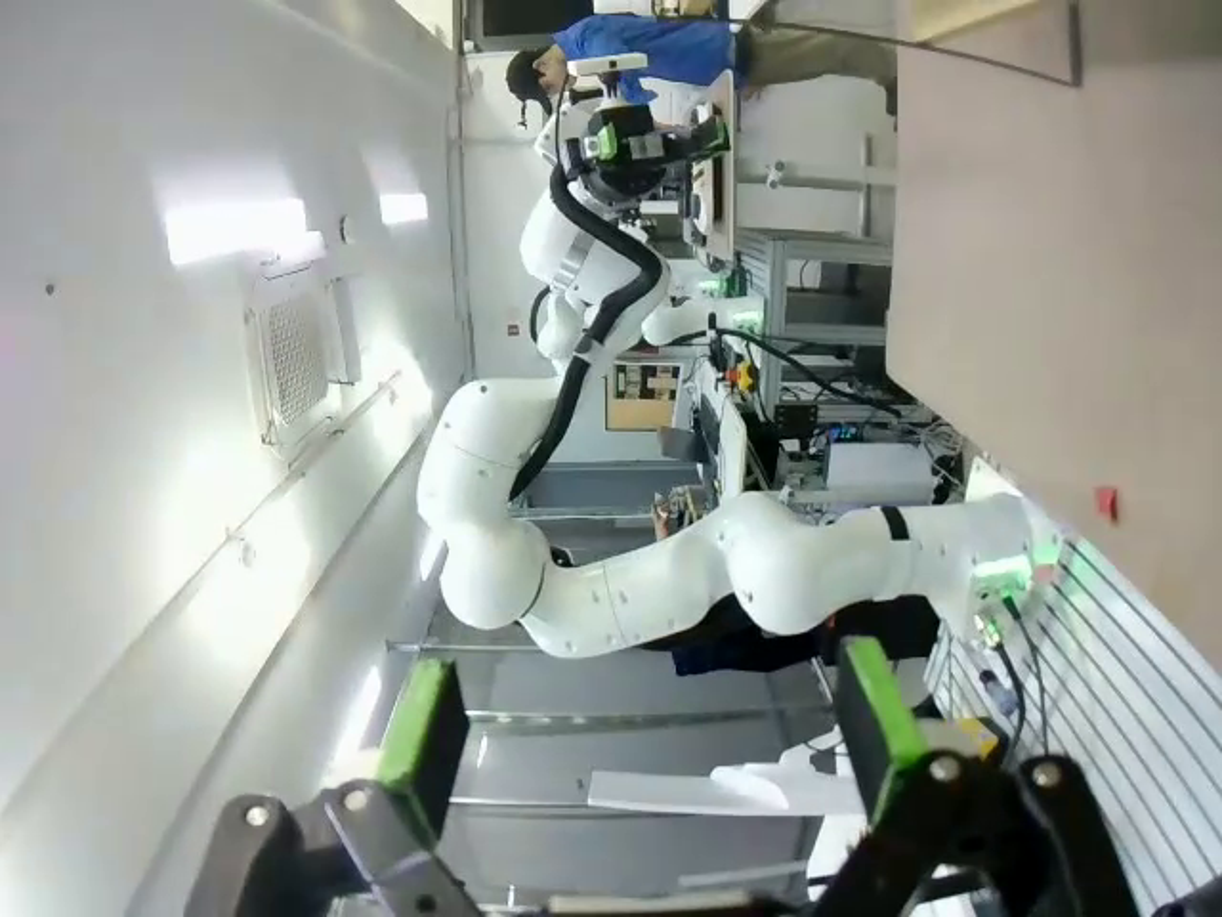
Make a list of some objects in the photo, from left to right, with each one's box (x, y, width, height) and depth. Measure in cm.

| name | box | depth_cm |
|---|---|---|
| ceiling light | [164, 199, 143, 67] | 198.1 |
| white wall vent | [244, 250, 98, 210] | 276.2 |
| ceiling light | [380, 193, 48, 32] | 420.8 |
| brown bulletin board | [605, 361, 77, 71] | 310.0 |
| metal workbench frame | [737, 229, 193, 193] | 212.8 |
| small red block | [1094, 485, 25, 38] | 44.4 |

